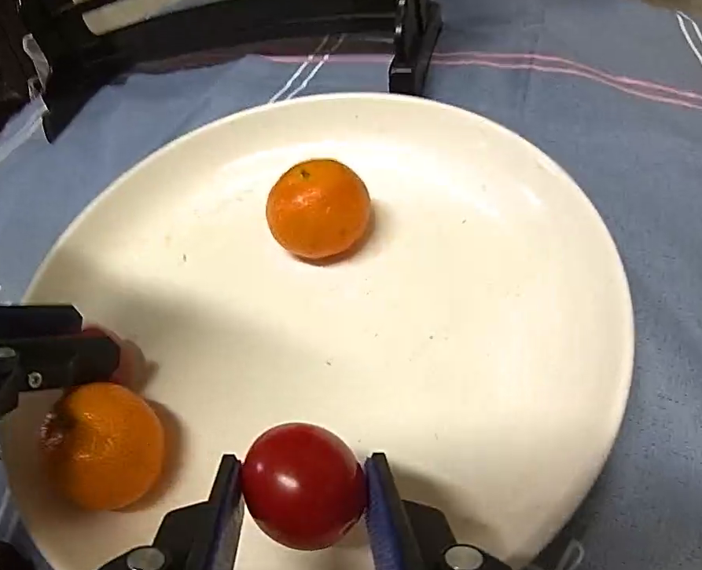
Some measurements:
Operator: Quick one: depth of the black stand at (231, 15)?
Robot: 342 millimetres
Operator: Could you work out the distance between the black stand at (231, 15) and the white plate at (468, 345)?
Robot: 326 millimetres
Operator: Would the white plate at (468, 345) be more than 100 millimetres from the camera in this shot? True or false?
Robot: true
Operator: Along the viewing direction, how far away is pixel (264, 471)?
Robot: 104 millimetres
Operator: Who's closer to the camera, pixel (283, 206) or pixel (97, 235)?
Robot: pixel (283, 206)
Operator: Estimate how far from the lens pixel (298, 321) is.
Robot: 196 millimetres
Operator: What's the camera depth reading for pixel (541, 306)?
Robot: 169 millimetres
Operator: 100 millimetres — is pixel (105, 239) closer than that to the camera? True or false?
Robot: false
